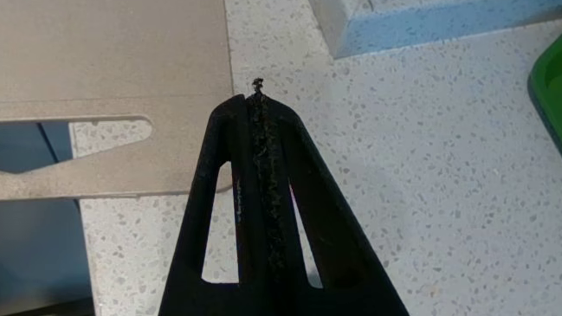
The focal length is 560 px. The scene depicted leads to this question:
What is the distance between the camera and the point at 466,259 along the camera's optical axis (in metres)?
0.316

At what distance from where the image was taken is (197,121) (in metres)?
0.323

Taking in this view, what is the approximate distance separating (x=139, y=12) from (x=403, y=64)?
169 millimetres

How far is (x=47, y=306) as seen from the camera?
0.984 metres

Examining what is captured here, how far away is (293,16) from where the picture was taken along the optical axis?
1.195 feet

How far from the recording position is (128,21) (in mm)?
344

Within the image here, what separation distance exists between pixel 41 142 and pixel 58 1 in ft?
0.313

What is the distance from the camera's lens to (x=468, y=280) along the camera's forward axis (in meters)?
0.312

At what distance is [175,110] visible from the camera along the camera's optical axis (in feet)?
1.062

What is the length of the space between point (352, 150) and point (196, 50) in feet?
0.366

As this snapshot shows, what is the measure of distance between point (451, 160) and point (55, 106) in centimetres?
23.0

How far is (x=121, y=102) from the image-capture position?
32.0 cm

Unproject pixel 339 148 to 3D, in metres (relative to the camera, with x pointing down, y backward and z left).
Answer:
(-0.006, -0.332, -0.031)

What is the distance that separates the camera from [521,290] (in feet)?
1.030

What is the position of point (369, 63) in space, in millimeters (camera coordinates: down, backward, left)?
(-59, -358, -53)

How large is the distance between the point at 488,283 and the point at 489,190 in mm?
53

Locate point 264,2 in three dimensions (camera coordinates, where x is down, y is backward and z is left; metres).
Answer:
(-0.102, -0.366, 0.012)
